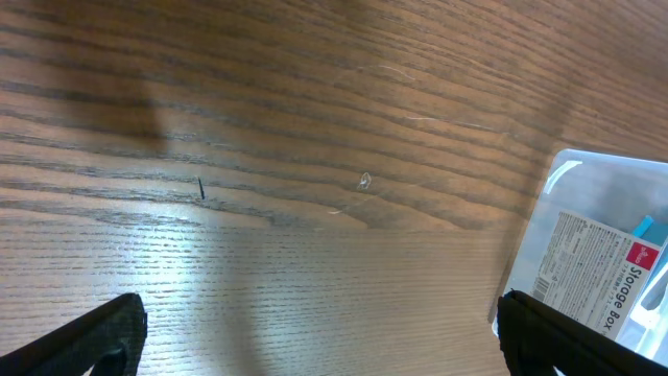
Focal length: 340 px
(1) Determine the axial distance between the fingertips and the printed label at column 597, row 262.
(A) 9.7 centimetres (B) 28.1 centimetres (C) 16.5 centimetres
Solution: A
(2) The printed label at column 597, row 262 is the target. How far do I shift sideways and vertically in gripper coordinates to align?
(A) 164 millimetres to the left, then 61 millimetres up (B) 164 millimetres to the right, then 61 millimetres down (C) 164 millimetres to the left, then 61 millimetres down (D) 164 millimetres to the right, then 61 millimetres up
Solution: B
